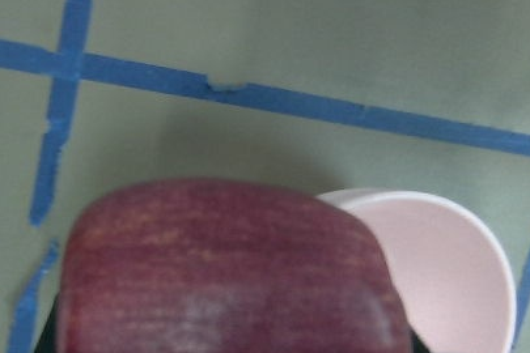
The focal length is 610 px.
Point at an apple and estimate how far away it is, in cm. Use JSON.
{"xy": [234, 352], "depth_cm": 10.9}
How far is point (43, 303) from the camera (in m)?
0.245
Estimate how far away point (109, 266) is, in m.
0.122
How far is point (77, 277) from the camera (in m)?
0.125
